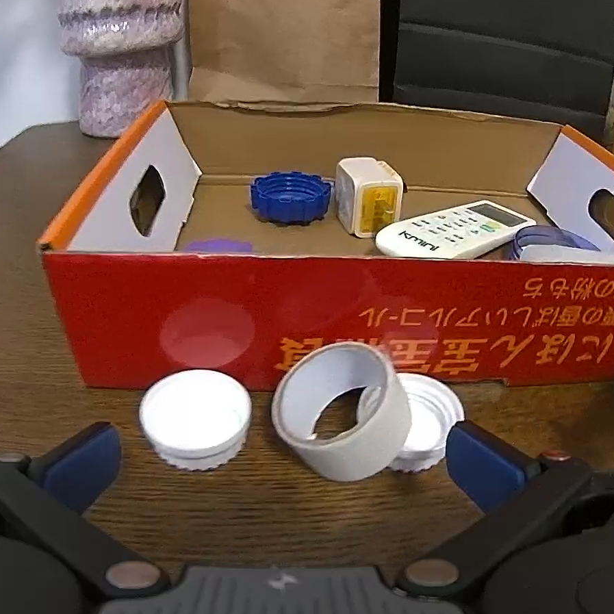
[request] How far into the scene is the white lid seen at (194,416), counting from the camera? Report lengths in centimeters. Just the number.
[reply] 18.1
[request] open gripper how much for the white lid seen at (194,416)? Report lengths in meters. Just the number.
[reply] 0.040
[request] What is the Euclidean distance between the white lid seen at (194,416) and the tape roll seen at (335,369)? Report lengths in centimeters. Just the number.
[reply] 5.5
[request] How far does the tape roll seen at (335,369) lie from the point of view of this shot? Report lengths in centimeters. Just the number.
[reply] 18.9
